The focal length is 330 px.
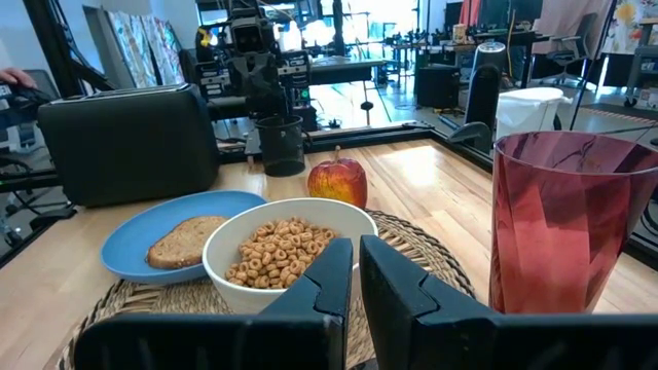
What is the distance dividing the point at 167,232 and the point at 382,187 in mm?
330

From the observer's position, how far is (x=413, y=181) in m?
0.563

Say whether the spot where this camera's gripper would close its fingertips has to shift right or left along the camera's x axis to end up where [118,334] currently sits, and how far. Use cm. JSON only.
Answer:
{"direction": "left", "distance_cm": 3.2}

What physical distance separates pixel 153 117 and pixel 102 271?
244mm

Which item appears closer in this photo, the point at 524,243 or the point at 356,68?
the point at 524,243

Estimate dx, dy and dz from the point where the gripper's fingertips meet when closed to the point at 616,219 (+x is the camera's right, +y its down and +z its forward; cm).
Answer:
(15.7, 0.0, 8.1)

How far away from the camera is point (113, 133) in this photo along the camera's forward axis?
0.516 metres

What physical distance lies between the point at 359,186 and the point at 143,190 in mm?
379

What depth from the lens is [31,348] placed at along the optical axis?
0.956 feet

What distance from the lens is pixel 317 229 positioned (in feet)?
1.096

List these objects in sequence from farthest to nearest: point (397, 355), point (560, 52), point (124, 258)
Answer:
point (560, 52) > point (124, 258) > point (397, 355)

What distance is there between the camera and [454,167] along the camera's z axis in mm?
610

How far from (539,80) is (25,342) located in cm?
647.9

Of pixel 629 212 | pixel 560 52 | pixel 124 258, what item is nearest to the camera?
pixel 629 212

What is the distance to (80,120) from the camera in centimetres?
50.0

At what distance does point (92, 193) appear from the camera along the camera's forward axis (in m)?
0.545

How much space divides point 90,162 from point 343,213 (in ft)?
1.446

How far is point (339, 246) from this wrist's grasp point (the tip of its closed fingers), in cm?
1.7

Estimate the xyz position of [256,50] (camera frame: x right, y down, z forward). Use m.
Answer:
(-0.112, -0.219, 0.534)

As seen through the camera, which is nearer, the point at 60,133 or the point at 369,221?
the point at 369,221

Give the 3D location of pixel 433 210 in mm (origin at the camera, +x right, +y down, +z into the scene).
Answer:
(150, 33, 466)

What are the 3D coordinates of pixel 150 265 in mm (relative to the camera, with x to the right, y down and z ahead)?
(-201, 91, 380)

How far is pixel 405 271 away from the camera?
7.7 centimetres

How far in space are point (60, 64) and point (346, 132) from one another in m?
0.601

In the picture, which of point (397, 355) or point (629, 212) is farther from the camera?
point (629, 212)

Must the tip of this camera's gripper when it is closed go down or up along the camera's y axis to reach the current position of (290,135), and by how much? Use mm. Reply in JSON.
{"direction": "up", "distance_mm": 115}

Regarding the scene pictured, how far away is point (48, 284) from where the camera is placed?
38.2 cm
